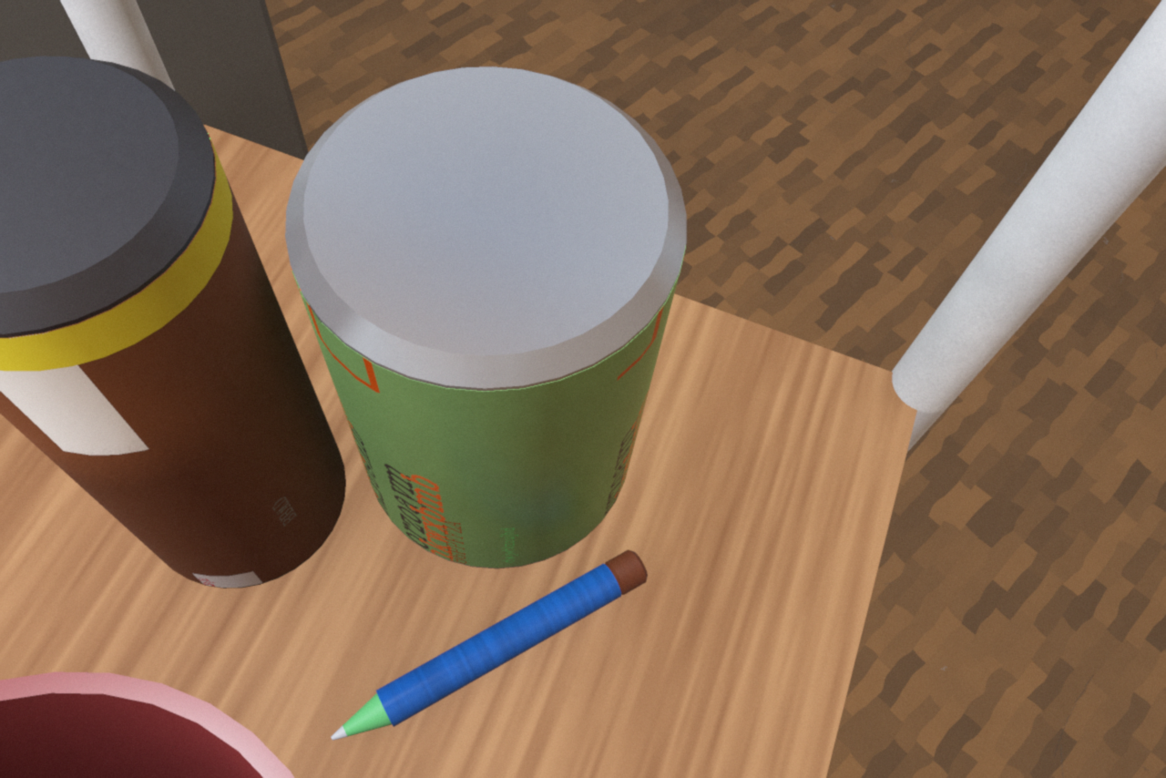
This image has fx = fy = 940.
pixel (201, 559) camera depth	22 centimeters
the pen at (497, 644) to the can at (489, 301) straight line	11 centimeters
the can at (489, 301) compared to the pen at (497, 644), nearer	the can
pixel (830, 688) distance from lens	24 centimeters
pixel (792, 361) depth value	29 centimeters
